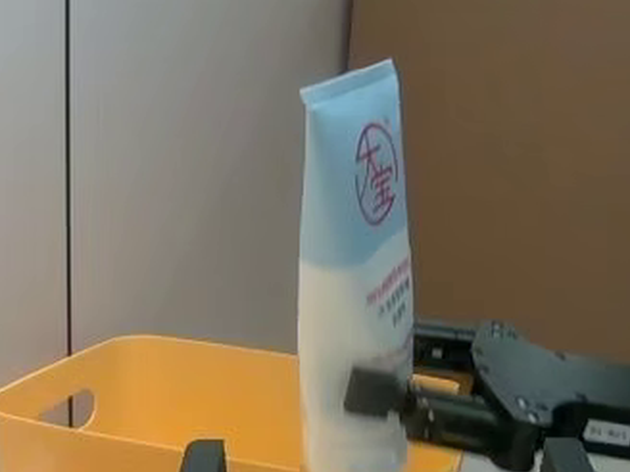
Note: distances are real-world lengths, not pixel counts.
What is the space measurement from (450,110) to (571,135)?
0.14 metres

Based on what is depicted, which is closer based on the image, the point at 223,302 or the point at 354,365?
the point at 354,365

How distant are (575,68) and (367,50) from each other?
24.3 centimetres

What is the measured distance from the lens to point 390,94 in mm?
293

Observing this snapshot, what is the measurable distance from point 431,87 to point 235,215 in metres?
0.28

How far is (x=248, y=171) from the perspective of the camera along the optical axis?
0.80m

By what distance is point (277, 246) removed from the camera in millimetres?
870

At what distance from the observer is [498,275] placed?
33.94 inches

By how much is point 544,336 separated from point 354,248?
2.040 feet

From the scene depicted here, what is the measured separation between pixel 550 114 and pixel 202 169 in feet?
1.24

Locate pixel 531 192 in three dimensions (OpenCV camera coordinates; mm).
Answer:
(240, -47, 837)

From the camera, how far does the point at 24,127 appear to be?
537mm

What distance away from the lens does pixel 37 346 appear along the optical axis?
56.6 centimetres

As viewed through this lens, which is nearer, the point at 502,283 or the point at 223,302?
the point at 223,302

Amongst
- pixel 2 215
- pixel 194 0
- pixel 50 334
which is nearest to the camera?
pixel 2 215

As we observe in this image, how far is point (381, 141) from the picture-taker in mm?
288

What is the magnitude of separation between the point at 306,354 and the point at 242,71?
50.5 cm

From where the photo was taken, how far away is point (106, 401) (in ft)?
1.99

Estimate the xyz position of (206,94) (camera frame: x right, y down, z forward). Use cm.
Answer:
(-9.8, -12.7, 71.6)

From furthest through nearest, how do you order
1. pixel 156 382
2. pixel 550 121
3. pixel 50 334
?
pixel 550 121, pixel 156 382, pixel 50 334

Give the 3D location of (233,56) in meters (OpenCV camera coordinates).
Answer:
(-0.076, -0.168, 0.745)

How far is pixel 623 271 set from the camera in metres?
0.80

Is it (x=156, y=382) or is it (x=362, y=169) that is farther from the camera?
(x=156, y=382)
